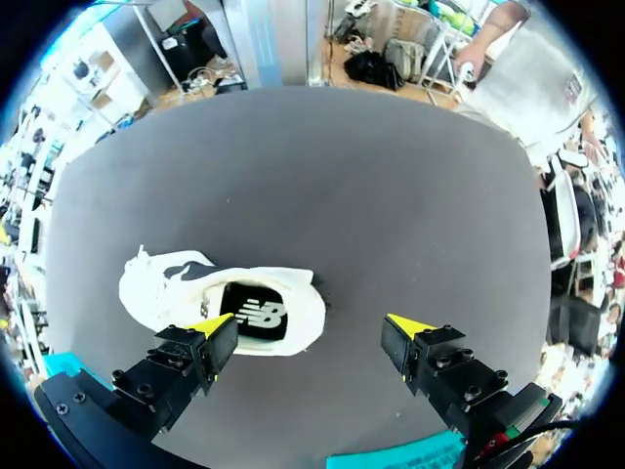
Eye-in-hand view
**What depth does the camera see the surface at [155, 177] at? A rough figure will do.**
around 28 centimeters

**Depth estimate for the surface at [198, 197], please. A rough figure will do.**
around 27 centimeters

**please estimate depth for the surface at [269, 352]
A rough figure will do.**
around 15 centimeters

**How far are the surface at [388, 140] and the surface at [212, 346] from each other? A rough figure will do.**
around 34 centimeters

